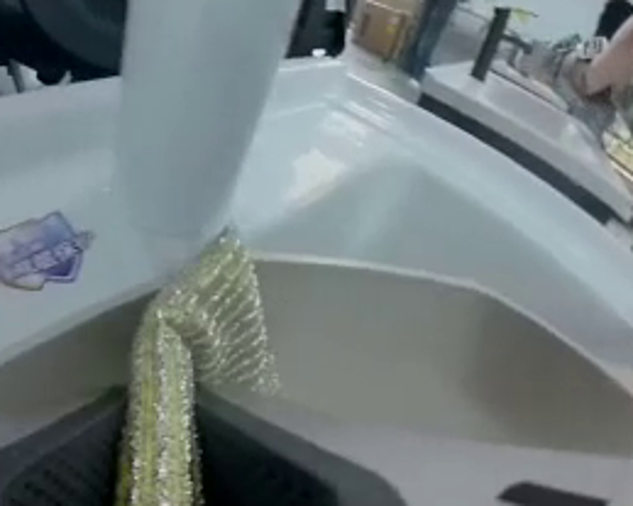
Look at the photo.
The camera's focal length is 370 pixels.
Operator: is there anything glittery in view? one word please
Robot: yes
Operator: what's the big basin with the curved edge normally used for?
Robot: washing hands or rinsing things
Operator: Report the depth value at the point at (243, 448). A rough figure will do.
Robot: The point at (243, 448) sits about 3 inches away.
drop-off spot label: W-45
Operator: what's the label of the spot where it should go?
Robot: it should go to the spot labeled W-45.
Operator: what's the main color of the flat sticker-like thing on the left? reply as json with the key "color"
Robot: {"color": "purple"}
Operator: Is the distance from the camera to the point at (416, 282) smaller than the distance from the camera to the spot located at (169, 404)?
Robot: no
Operator: How far is it from the spot located at (169, 404) over to the point at (230, 270)? A rough figure will do.
Robot: About 2 inches, straight-line.
